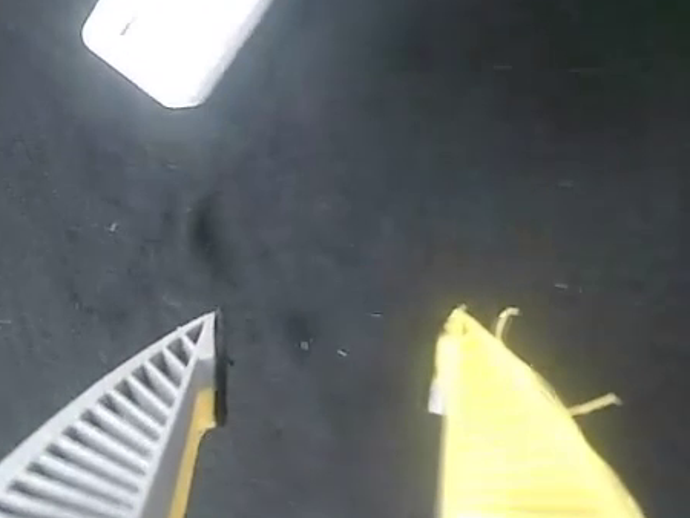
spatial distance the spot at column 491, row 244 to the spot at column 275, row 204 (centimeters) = 5.8
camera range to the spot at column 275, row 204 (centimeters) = 18.7
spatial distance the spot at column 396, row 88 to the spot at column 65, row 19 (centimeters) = 8.8
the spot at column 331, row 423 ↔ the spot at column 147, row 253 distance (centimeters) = 7.3
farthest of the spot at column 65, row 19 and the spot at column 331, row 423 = spot at column 331, row 423
